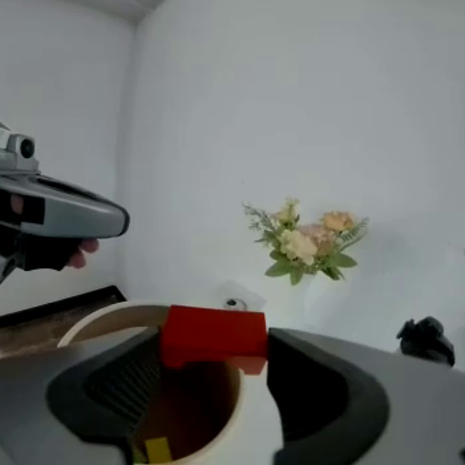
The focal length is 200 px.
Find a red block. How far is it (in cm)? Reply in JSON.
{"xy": [195, 334], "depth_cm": 9.7}
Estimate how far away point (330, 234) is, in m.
0.287
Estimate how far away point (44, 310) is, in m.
1.108
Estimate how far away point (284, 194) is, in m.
0.475
